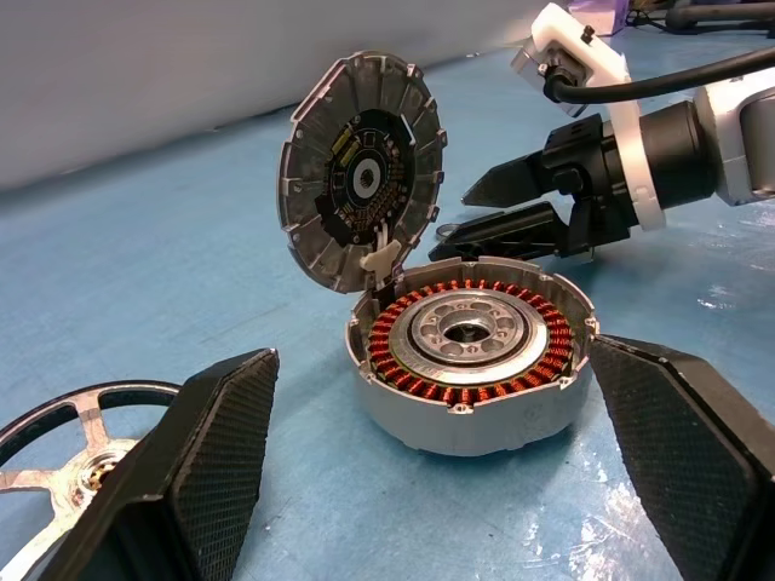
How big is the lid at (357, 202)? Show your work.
Physical size ≈ 8.7 cm
Opposite edges: (348, 290), (374, 52)
Apparent size = √((374 - 348)² + (290 - 52)²) = 239 px
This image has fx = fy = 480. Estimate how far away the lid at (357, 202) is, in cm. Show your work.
Distance = focal length × physical size / apparent size = 480 × 8.7 / 239 = 17.5 cm
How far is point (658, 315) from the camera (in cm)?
24.6
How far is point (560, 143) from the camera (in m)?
0.246
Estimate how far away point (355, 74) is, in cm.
15.6
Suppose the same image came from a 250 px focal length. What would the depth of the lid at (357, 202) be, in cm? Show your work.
Distance = focal length × physical size / apparent size = 250 × 8.7 / 239 = 9.1 cm
